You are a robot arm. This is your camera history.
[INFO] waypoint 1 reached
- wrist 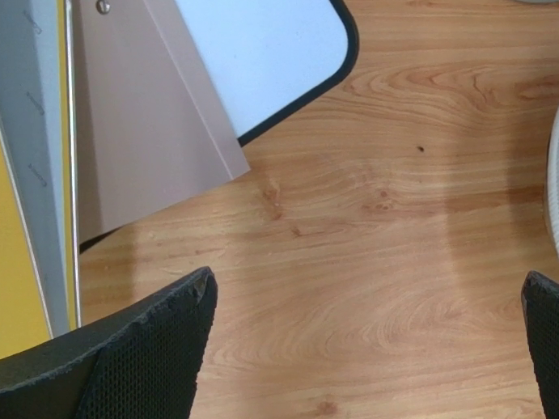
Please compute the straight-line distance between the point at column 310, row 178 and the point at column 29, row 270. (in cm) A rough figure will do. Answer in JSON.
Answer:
{"value_cm": 21}
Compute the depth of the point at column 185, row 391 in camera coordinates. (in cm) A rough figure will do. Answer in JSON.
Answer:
{"value_cm": 13}
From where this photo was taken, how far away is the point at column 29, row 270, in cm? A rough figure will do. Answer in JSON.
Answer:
{"value_cm": 28}
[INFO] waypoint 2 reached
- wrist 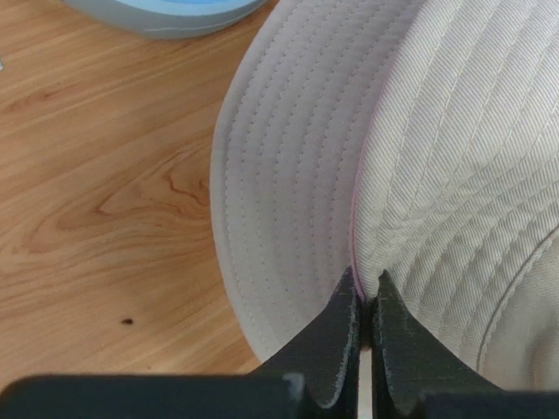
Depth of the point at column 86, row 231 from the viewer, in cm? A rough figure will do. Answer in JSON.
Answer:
{"value_cm": 31}
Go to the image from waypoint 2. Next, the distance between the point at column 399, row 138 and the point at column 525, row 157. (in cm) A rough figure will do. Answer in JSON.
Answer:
{"value_cm": 3}
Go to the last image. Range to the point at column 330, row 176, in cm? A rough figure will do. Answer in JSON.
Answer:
{"value_cm": 15}
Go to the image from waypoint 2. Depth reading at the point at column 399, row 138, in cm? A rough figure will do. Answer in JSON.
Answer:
{"value_cm": 13}
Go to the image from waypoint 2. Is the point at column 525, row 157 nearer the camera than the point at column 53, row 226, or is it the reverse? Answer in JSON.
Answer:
{"value": "point at column 525, row 157"}
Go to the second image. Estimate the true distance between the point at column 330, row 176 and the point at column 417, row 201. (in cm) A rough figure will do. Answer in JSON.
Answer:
{"value_cm": 3}
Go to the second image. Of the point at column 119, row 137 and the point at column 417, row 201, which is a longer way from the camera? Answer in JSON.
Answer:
{"value": "point at column 119, row 137"}
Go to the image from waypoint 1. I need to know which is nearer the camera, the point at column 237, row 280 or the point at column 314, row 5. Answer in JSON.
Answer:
{"value": "point at column 314, row 5"}
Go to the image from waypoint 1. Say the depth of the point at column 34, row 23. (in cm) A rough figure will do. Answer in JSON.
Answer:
{"value_cm": 30}
